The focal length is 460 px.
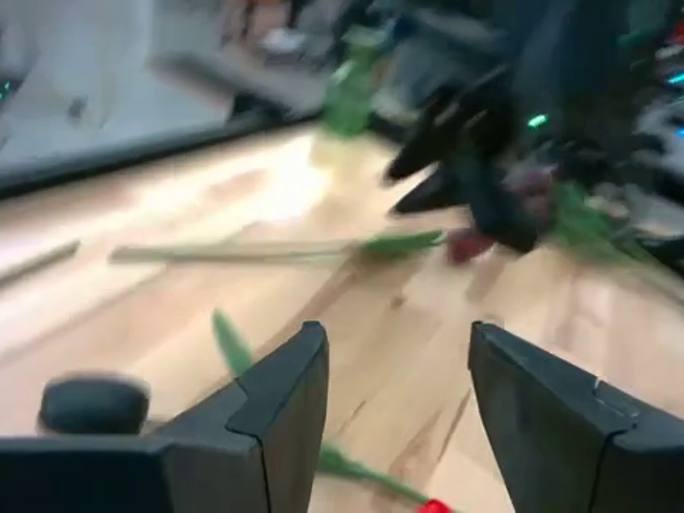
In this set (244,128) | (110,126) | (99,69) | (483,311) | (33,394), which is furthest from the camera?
(99,69)

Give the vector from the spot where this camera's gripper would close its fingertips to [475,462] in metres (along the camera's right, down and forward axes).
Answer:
(0.065, 0.103, 0.163)

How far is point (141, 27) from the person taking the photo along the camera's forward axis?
4018 millimetres

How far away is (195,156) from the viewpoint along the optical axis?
50.1 cm

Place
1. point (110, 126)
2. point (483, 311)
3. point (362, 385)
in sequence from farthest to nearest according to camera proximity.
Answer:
point (110, 126) → point (483, 311) → point (362, 385)

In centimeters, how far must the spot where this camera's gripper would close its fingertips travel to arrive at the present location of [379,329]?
24.1

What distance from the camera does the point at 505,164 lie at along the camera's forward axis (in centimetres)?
32.1

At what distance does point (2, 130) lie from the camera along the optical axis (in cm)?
212.6

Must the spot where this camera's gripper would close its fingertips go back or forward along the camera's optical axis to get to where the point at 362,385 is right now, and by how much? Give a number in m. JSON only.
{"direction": "forward", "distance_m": 0.190}

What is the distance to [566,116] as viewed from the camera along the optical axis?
287 millimetres

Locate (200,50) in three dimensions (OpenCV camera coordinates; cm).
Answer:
(-118.1, -172.3, 390.9)

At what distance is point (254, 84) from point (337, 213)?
11.047 ft

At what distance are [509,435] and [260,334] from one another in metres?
0.247

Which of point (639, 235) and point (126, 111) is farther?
point (126, 111)

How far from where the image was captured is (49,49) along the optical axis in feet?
10.061

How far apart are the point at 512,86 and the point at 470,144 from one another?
0.045 metres

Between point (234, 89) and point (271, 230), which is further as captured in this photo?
point (234, 89)

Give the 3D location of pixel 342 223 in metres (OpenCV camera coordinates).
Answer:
(0.001, -0.033, 0.464)

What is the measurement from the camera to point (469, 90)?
287mm

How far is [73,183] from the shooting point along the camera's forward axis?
0.401 metres

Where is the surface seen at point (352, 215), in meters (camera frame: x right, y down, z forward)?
(0.012, -0.042, 0.483)

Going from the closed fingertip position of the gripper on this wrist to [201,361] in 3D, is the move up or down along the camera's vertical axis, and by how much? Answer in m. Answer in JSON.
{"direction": "down", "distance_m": 0.044}

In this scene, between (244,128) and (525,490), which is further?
(244,128)

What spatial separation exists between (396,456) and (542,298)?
0.842 ft

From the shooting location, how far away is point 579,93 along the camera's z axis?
267mm

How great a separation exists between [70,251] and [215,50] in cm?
420.2

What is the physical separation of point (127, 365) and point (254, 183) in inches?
10.13
